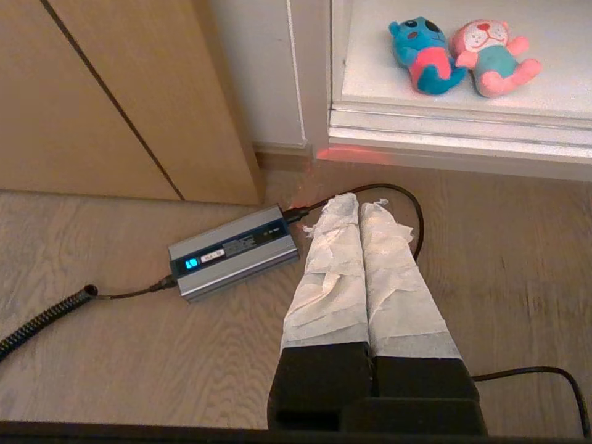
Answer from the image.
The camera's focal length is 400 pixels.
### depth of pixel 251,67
0.640 m

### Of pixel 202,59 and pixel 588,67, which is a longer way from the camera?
pixel 588,67

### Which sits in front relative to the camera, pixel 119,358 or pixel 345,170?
pixel 119,358

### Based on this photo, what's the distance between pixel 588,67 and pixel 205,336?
0.940 m

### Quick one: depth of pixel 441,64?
0.757 m

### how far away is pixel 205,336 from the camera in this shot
0.721 m

